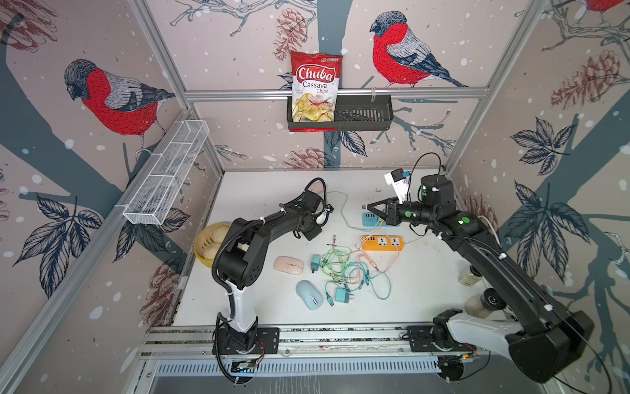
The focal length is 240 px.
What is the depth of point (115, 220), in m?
0.613
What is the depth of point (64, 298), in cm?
48.7
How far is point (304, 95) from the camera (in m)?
0.871
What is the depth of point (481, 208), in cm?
102.3
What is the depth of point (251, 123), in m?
1.077
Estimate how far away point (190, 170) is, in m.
0.811
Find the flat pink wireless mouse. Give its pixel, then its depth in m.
(283, 264), 0.897 m
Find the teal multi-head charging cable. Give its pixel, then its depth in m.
(346, 281), 0.855 m
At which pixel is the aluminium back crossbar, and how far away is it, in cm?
(338, 92), 88.8 cm
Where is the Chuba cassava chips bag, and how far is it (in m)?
(315, 77), 0.845 m
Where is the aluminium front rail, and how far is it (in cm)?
(291, 348), 73.6 cm
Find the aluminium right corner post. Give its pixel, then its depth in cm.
(535, 9), 73.4 cm
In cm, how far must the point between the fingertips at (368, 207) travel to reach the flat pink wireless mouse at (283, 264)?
40.8
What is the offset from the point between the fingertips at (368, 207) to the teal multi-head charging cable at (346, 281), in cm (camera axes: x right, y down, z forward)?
-5.3, 27.8, 14.5
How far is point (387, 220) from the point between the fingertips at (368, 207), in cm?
9.1
